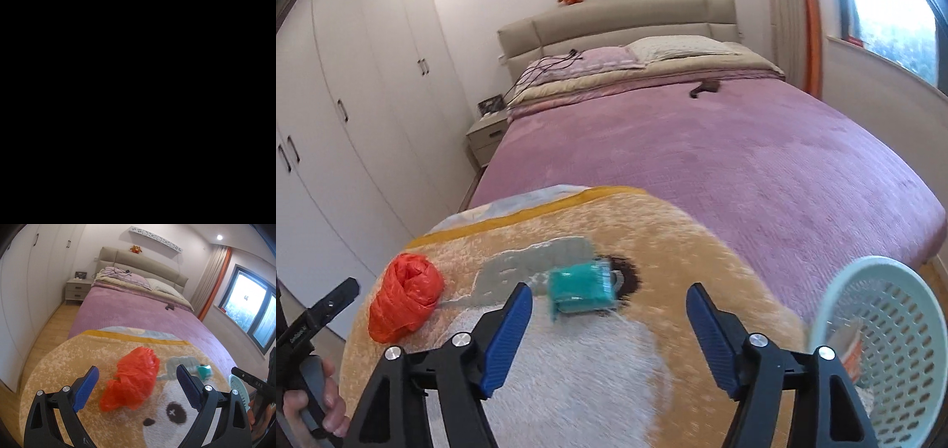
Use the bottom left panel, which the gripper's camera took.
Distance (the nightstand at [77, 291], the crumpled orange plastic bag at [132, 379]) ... 1.87m.
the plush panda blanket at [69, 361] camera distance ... 0.16m.
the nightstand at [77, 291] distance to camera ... 1.46m.
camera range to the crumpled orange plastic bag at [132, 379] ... 0.13m.
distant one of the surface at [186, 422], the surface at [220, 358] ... The surface at [220, 358].
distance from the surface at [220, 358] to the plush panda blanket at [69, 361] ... 1.18m.
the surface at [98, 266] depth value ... 1.41m.
